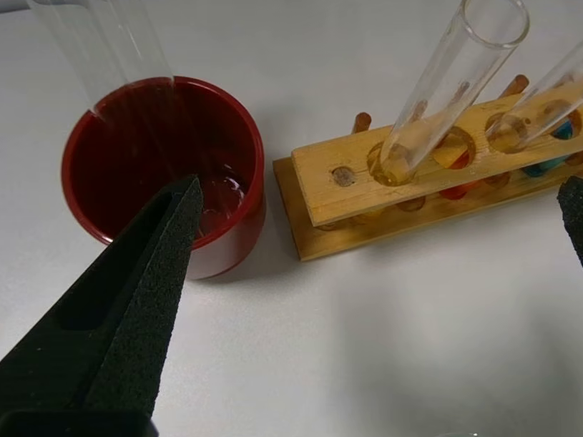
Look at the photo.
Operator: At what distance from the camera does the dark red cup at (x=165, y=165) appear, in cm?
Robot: 24.8
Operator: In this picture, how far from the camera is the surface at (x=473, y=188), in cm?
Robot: 27.6
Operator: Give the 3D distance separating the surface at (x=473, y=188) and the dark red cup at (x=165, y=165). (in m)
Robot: 0.180
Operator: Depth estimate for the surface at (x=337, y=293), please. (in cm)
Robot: 27.1
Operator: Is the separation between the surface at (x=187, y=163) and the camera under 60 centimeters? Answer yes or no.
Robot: yes
